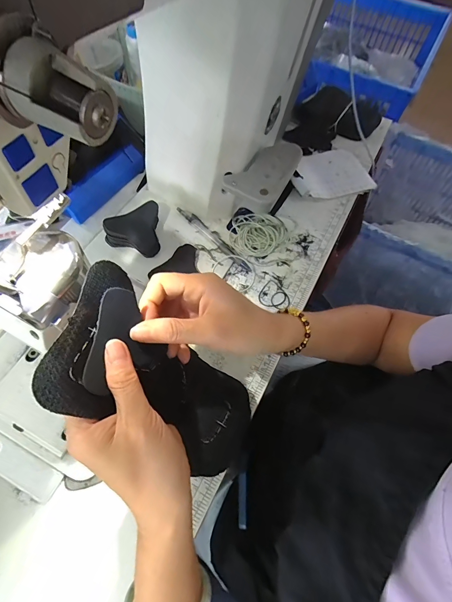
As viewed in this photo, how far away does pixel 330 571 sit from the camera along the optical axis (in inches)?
7.61

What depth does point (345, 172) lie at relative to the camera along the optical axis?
0.511 meters

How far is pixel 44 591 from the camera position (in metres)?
0.274

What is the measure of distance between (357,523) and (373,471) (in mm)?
34

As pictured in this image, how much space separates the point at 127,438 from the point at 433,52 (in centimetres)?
144.9

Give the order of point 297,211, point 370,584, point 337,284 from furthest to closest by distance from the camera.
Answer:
point 337,284 → point 297,211 → point 370,584

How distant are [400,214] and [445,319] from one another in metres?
0.795

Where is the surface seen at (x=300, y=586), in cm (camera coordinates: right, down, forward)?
(5.0, 19.5, 20.8)

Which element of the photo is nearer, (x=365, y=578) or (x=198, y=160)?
(x=365, y=578)

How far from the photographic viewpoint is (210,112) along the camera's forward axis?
1.034 feet

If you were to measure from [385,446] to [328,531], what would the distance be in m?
0.070

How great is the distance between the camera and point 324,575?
195 millimetres

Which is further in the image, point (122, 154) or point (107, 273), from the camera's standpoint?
point (122, 154)

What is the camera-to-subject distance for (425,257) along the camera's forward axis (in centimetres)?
65.5

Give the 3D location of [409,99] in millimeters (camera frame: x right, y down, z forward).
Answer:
(680, -750, 1130)

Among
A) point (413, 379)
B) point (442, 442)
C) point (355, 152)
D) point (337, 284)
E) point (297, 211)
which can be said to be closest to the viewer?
point (442, 442)

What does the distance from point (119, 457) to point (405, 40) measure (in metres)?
1.922

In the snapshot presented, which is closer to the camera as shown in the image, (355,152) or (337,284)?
(355,152)

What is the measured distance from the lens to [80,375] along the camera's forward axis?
0.638 ft

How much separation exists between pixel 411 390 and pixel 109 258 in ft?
1.228

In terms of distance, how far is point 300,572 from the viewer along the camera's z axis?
212 millimetres

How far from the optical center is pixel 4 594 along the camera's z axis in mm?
271

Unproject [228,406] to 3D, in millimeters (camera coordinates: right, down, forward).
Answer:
(2, 99, 287)
